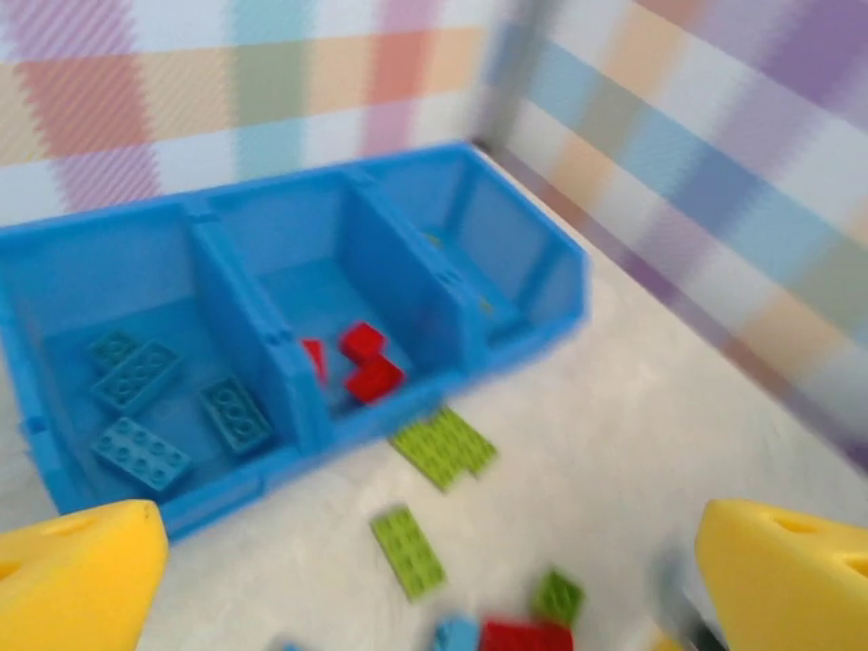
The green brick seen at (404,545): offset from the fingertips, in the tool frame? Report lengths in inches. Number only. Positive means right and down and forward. -1, 10, 9
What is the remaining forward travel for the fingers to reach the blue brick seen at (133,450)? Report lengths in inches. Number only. 9
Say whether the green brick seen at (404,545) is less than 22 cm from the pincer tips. no
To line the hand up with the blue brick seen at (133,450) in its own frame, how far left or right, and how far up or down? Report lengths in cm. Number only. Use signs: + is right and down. -21, 18
